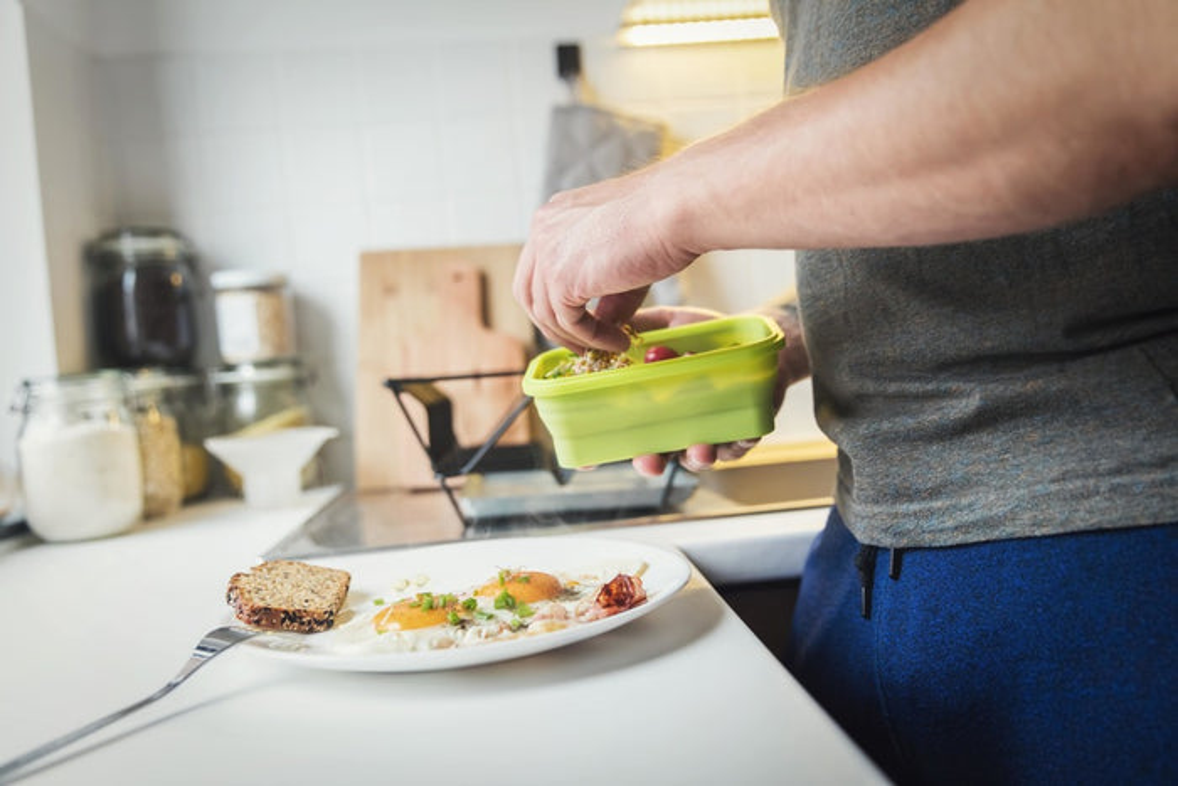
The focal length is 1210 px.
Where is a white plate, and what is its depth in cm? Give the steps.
Position in the image: (458, 579)
Endpoints: (246, 643), (684, 559)
Size in pixels = sqrt((684 - 246)^2 + (643 - 559)^2) = 446 px
Physical size: about 30.3 cm
Depth = focal length * physical size / size in pixels = 1210 * 30.3 / 446 = 82.2 cm
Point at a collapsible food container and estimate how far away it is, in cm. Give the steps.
Position in the image: (662, 393)
Endpoints: (544, 419), (776, 366)
Size in pixels = sqrt((776 - 544)^2 + (419 - 366)^2) = 238 px
Physical size: about 15.6 cm
Depth = focal length * physical size / size in pixels = 1210 * 15.6 / 238 = 79.3 cm
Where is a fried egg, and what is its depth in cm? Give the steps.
Position in the image: (473, 613)
Endpoints: (339, 633), (611, 573)
Size in pixels = sqrt((611 - 339)^2 + (633 - 573)^2) = 279 px
Physical size: about 16.6 cm
Depth = focal length * physical size / size in pixels = 1210 * 16.6 / 279 = 72.0 cm
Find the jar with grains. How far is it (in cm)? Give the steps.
Position in the image: (78, 456)
Endpoints: (69, 376), (88, 537)
Size in pixels = sqrt((88 - 69)^2 + (537 - 376)^2) = 162 px
Physical size: about 15.4 cm
Depth = focal length * physical size / size in pixels = 1210 * 15.4 / 162 = 115.0 cm
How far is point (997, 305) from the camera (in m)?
0.699
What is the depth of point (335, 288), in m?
1.456
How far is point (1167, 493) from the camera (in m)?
0.658
